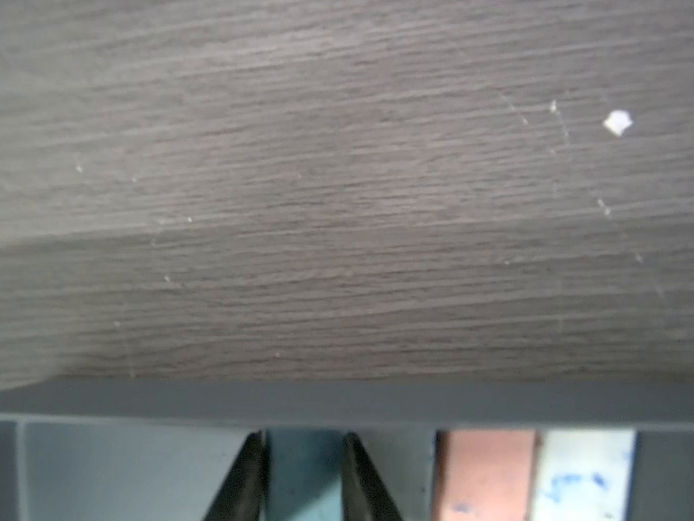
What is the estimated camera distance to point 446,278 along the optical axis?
0.109 m

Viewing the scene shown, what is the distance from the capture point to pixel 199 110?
105 millimetres

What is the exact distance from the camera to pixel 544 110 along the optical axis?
0.109 m

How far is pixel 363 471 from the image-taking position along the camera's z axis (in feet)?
0.254

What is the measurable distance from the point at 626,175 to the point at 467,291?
5.8cm

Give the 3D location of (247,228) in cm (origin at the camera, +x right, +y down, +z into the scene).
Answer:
(-3.5, -1.0, 10.7)

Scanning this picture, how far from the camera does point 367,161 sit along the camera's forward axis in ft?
0.354

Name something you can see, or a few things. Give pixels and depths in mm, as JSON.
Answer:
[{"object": "blue eraser", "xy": [302, 487], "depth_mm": 82}]

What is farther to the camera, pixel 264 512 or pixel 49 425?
pixel 49 425

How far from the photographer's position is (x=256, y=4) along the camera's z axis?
0.346ft

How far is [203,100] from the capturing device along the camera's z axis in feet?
0.346

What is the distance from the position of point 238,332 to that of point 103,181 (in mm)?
69

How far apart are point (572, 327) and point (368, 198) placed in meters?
0.076

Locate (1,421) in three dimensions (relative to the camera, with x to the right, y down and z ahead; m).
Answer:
(-0.124, 0.054, 0.100)

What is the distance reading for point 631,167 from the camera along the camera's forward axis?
0.110 meters

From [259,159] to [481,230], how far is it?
0.251ft

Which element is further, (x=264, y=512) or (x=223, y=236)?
(x=223, y=236)
